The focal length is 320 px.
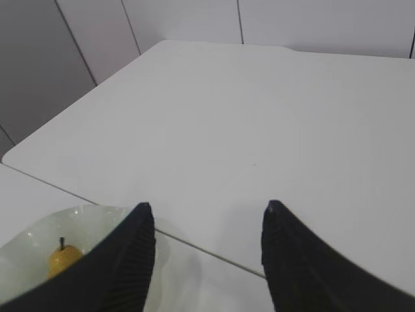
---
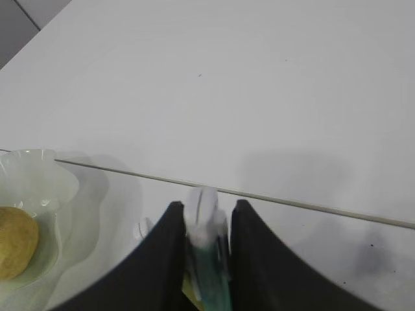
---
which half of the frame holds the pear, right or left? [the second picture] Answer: left
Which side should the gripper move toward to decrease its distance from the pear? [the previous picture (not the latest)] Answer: left
